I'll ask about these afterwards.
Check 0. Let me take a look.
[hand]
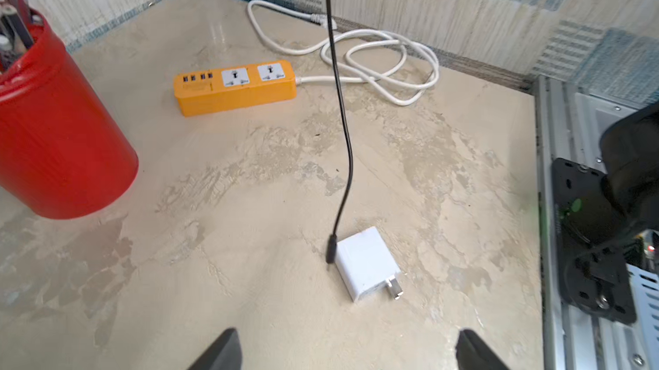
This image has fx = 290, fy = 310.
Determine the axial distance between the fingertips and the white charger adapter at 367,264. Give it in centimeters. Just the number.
15.3
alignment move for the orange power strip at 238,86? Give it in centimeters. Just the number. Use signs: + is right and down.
[-15.7, -1.0]
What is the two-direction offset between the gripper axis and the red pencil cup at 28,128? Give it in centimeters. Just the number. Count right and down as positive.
[-25.3, -1.7]
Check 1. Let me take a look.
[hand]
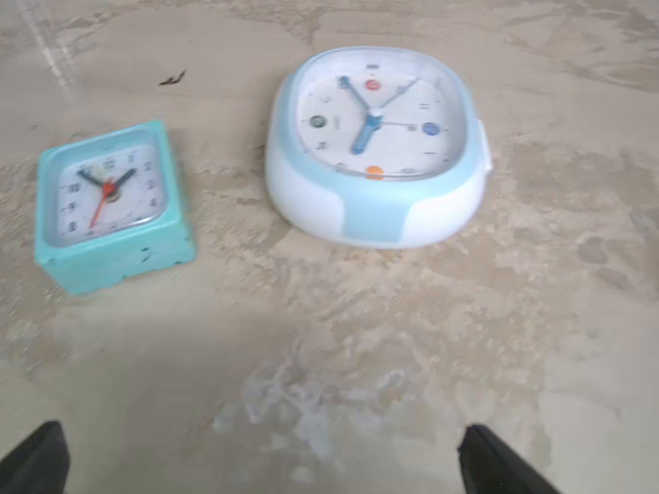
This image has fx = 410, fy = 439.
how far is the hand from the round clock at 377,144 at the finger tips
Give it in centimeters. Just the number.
12.0
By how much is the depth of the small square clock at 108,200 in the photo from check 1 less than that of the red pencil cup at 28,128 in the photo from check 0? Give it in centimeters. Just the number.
5.7
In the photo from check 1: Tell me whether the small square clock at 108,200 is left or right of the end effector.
left
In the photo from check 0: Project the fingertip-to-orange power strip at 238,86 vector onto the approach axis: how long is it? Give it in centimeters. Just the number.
35.1
